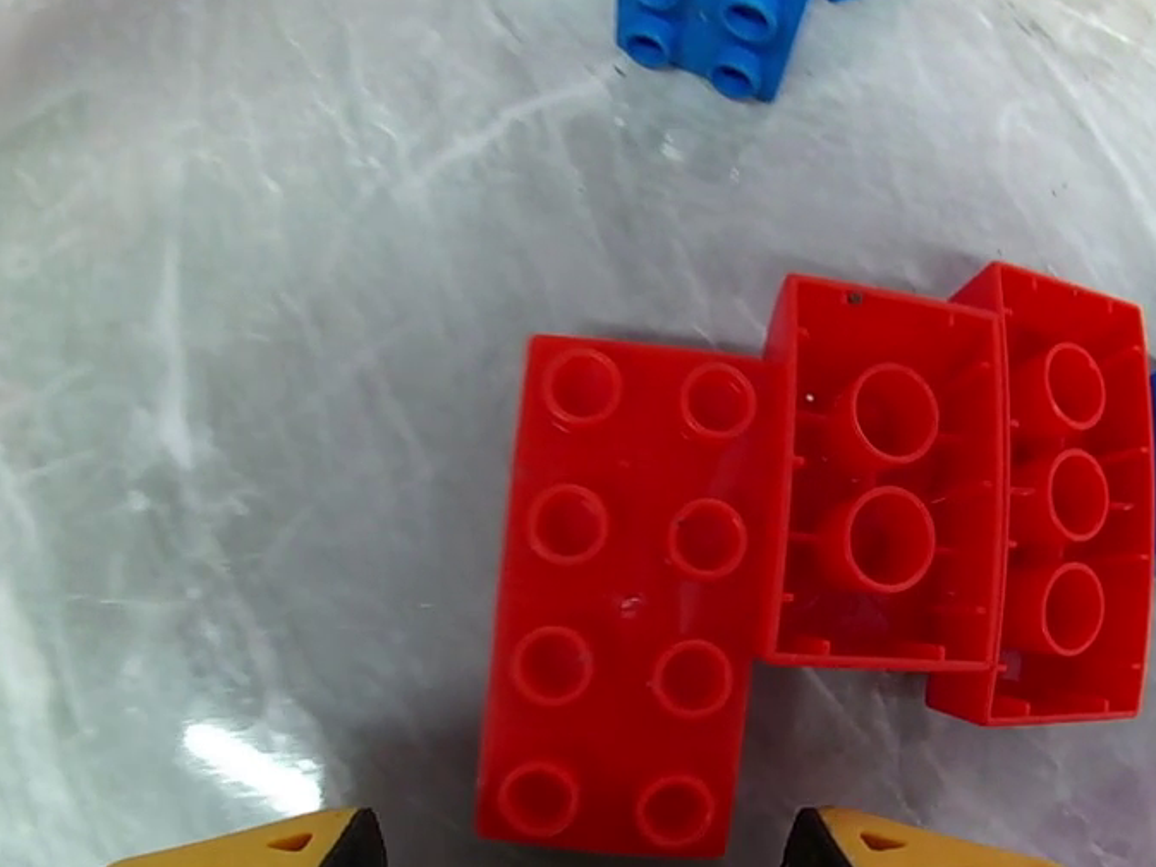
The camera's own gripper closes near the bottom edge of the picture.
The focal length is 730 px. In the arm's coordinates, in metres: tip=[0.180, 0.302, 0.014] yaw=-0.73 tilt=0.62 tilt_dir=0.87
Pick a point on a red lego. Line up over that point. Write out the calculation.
Red lego: pixel (1082, 498)
Where the gripper would land: (595, 846)
Gap right in the picture ≈ 0.071 m
Gap up in the picture ≈ 0.045 m
Picture right, in the arm's axes = (cos(yaw), sin(yaw)) = (cos(-0.73), sin(-0.73)) = (0.745, -0.667)
Picture up, in the arm's axes = (-sin(yaw), cos(yaw)) = (0.667, 0.745)
Move = gap right × picture right + gap up × picture up = 0.071 × (0.745, -0.667) + 0.045 × (0.667, 0.745) = (0.083, -0.014) m
Target = tip + move = (0.180, 0.302) + (0.083, -0.014) = (0.263, 0.288) m
Distance to move = √(0.083² + (-0.014)²) = 0.084 m
Lined up already (within 0.02 m)? 0.084 ≥ 0.02, so no
